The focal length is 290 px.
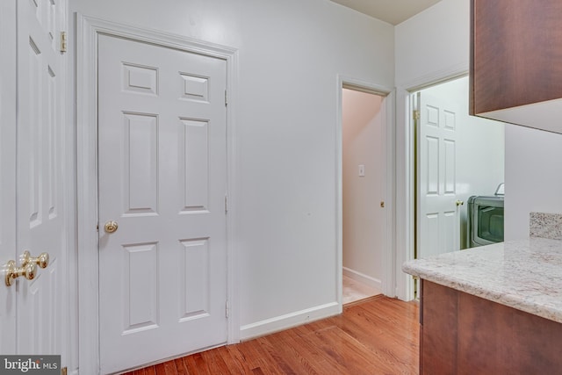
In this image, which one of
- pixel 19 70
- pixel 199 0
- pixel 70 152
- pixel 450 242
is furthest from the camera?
pixel 450 242

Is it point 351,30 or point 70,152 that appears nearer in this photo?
point 70,152

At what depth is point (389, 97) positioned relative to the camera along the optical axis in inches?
106

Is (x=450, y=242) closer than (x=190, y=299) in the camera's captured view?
No

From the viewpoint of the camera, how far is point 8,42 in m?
0.75

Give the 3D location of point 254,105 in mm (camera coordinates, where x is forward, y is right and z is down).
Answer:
(2025, -188, -572)

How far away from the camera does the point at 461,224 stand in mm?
3074

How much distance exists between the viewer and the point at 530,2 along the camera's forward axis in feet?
2.19

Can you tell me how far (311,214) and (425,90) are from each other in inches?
63.4

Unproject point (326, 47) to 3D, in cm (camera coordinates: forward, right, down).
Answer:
(234, 37, -113)

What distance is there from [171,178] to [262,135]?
689mm

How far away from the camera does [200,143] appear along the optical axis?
1860 millimetres

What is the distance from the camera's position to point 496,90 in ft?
2.41

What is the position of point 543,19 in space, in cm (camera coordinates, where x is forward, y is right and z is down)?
(65, 59, -38)

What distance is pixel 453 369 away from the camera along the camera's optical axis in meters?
0.78

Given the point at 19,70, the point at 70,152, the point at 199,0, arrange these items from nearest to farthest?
the point at 19,70 → the point at 70,152 → the point at 199,0

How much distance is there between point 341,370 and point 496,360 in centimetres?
120

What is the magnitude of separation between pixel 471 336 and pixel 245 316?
1557 mm

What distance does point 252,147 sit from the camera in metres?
2.02

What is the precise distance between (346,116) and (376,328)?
2.18m

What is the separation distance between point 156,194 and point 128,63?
769mm

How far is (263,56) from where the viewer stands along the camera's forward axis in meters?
2.06

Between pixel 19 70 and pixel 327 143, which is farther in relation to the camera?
pixel 327 143
